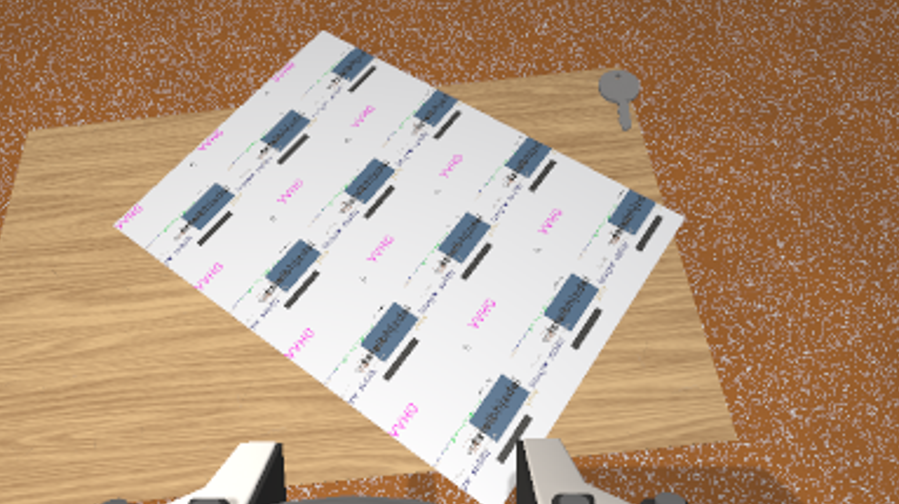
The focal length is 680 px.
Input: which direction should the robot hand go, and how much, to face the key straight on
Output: The offset is 13.1 centimetres right and 7.9 centimetres up.
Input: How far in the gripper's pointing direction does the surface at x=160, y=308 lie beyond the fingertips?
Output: That'd be 26.4 centimetres.
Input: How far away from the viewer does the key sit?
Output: Maybe 46.6 centimetres.
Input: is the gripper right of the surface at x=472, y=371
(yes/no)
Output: no
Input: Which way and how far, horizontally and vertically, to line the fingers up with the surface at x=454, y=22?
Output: Shift 1.7 centimetres right and 13.1 centimetres up.
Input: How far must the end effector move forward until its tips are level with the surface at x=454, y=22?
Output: 41.3 centimetres ahead.
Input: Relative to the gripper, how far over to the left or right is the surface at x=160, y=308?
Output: 16.1 centimetres left.
